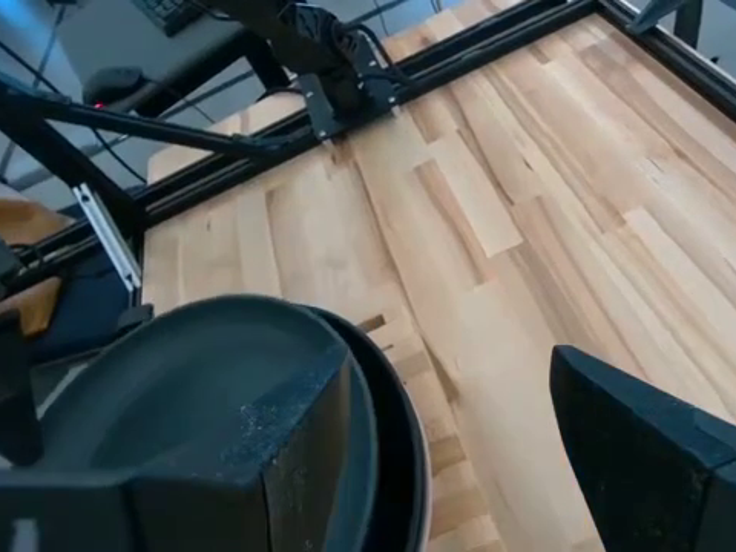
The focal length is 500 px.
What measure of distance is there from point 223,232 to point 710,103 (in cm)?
61.7

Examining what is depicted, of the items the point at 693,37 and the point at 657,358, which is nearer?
the point at 657,358

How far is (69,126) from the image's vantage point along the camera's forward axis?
0.725 metres

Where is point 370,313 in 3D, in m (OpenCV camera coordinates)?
(0.004, 0.040, 0.533)

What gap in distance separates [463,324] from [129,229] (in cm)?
53.0

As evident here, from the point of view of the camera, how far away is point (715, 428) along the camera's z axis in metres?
0.064

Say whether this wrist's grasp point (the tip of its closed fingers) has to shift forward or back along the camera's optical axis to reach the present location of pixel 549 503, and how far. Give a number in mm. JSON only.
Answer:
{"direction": "forward", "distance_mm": 262}

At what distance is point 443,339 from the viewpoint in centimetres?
48.2

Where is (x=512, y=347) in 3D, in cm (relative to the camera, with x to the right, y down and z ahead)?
(13.5, 6.6, 45.0)

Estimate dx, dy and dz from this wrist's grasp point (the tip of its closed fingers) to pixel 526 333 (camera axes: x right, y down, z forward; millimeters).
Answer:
(129, 34, 345)

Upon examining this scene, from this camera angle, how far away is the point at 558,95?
1.989 feet

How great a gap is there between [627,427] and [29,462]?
288 mm

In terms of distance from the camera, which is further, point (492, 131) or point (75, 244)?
point (75, 244)

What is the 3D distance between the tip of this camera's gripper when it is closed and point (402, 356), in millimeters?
387

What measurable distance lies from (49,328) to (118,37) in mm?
654

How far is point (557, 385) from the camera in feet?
0.327

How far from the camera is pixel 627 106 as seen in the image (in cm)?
55.5

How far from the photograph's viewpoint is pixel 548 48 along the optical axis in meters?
0.664

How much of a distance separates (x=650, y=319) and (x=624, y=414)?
0.400 metres

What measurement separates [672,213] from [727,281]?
8.6 centimetres

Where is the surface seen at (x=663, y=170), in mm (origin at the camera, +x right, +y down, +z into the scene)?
(307, -109, 491)

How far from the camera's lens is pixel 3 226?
1.232 m

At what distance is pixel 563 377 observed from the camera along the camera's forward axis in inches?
3.79

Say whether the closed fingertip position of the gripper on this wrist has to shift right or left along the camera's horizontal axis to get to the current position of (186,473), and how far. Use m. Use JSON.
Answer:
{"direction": "left", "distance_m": 0.040}

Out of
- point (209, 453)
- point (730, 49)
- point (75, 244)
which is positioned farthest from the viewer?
point (730, 49)

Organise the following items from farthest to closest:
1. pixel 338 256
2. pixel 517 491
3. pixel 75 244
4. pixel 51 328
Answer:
1. pixel 51 328
2. pixel 75 244
3. pixel 338 256
4. pixel 517 491

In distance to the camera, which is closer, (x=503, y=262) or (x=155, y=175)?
(x=503, y=262)
